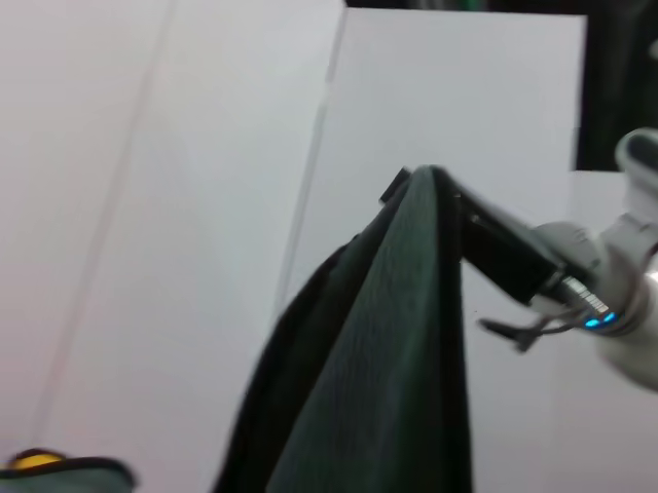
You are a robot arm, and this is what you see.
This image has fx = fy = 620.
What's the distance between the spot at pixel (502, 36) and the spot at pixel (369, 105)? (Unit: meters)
Approximately 0.251 m
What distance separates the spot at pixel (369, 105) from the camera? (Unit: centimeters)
Approximately 104.2 cm
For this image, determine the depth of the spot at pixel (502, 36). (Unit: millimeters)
Approximately 1056 mm
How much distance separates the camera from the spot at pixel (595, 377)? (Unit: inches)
Approximately 53.5 in
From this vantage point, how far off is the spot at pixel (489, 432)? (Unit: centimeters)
Approximately 83.3 cm
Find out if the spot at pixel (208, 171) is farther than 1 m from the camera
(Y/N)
N
